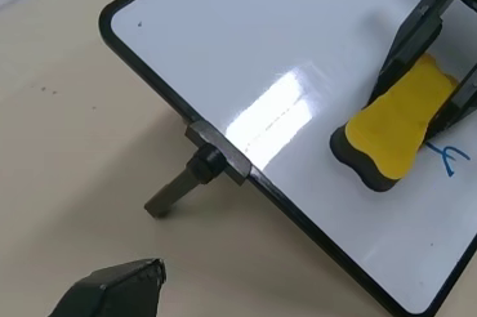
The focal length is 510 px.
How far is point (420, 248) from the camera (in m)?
0.242
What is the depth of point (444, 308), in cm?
24.0
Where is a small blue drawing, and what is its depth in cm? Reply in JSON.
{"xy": [446, 156], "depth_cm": 26.1}
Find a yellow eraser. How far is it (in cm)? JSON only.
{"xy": [401, 123], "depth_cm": 23.4}
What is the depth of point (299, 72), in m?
0.245
